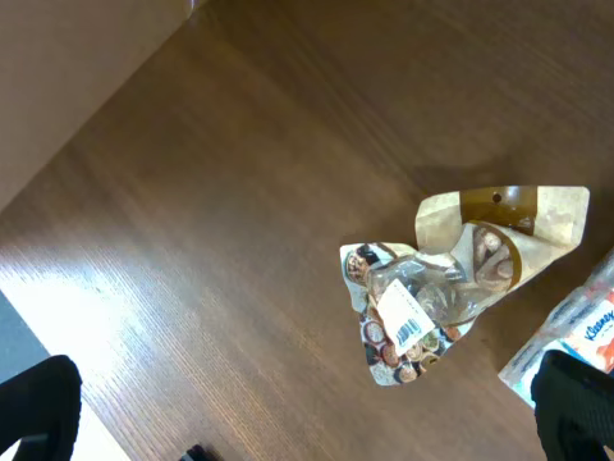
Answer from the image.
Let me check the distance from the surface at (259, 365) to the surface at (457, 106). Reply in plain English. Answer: About 12.9 inches.
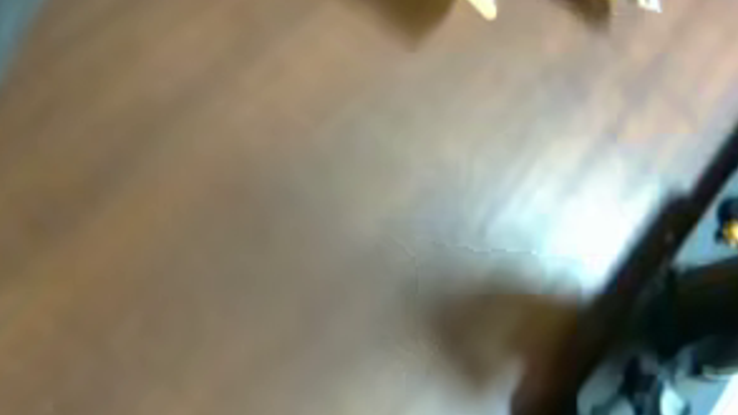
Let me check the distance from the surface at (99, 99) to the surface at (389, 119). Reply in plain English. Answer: About 6.8 inches.
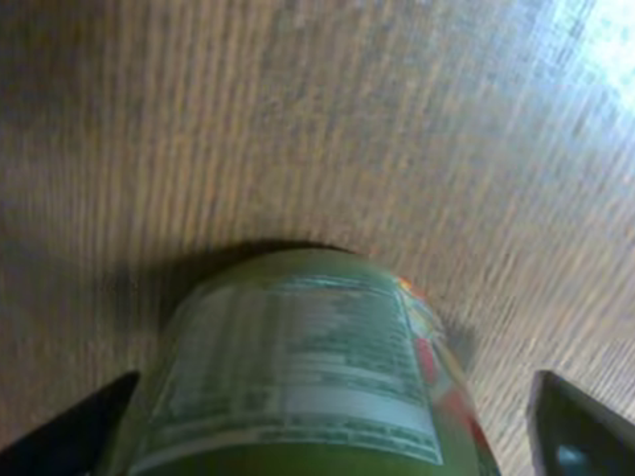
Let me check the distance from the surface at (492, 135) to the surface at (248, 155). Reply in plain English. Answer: About 1.9 inches.
